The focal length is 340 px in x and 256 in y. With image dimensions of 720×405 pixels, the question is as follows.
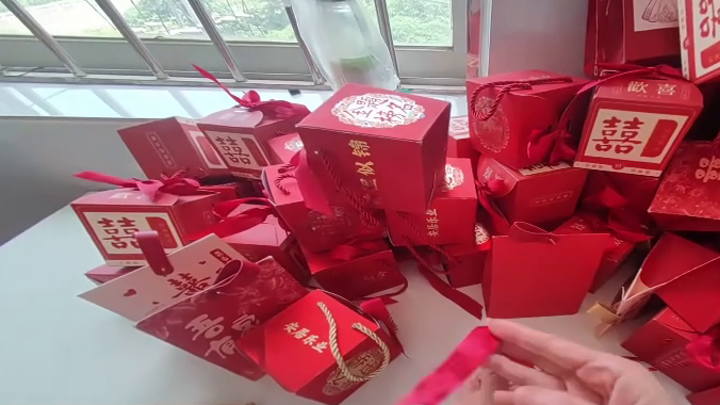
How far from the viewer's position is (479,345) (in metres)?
0.17

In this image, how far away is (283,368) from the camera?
0.28 m

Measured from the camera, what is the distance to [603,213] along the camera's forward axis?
352mm

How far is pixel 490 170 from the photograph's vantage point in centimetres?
39.0

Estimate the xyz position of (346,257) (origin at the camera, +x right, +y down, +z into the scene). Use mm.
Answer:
(-15, 74, 365)

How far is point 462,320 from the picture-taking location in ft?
1.21

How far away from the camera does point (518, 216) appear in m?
0.37

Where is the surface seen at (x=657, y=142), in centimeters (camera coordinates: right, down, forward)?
(27.1, -8.6, 27.4)

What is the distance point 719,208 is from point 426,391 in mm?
344

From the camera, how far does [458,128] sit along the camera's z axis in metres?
0.44

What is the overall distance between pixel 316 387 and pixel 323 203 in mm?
200

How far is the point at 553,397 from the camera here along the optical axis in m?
0.12

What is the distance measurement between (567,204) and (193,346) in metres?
0.42

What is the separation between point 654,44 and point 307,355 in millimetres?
473

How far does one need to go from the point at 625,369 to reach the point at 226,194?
0.51m

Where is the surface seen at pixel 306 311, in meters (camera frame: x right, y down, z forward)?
(-0.052, 0.133, 0.332)

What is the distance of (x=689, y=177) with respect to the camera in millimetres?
278
